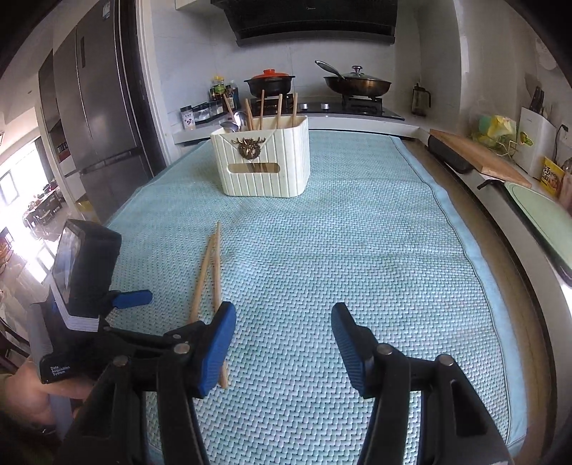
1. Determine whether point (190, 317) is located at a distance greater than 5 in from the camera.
Yes
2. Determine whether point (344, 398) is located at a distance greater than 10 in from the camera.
No
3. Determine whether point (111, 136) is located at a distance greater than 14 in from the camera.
Yes
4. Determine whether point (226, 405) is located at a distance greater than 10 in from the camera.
No
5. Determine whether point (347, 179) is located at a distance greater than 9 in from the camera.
Yes
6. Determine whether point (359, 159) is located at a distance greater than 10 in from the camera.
Yes
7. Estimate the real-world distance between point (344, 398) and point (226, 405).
~3.9 in
